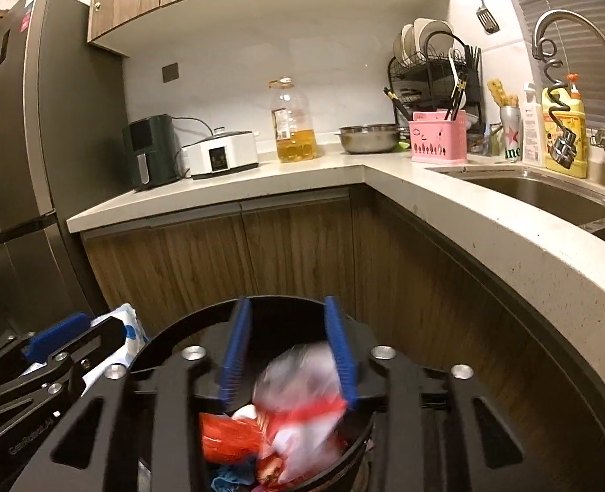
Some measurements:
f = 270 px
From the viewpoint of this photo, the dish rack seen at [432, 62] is 0.708 meters away.
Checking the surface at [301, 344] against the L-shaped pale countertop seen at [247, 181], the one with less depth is the surface at [301, 344].
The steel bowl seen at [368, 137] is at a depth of 0.938 meters.
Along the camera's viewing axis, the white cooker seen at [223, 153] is 0.857 meters out.
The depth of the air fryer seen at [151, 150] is 0.907 meters.
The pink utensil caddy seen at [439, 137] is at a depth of 0.549 meters.
